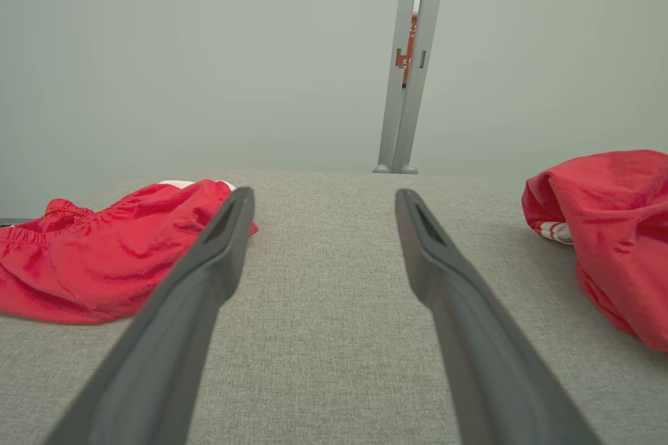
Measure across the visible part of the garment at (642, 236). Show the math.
Real size: about 14.0 cm
Edges: (642, 150), (642, 340)
Apparent size = 340 - 150 = 190 px
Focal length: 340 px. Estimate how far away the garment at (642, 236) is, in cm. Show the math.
Depth = focal length * real size / apparent size = 340 * 14.0 / 190 = 25.1 cm
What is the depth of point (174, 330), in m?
0.062
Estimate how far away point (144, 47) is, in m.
0.676
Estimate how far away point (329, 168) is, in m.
0.811
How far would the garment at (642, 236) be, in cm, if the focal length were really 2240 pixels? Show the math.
Depth = focal length * real size / apparent size = 2240 * 14.0 / 190 = 165.1 cm
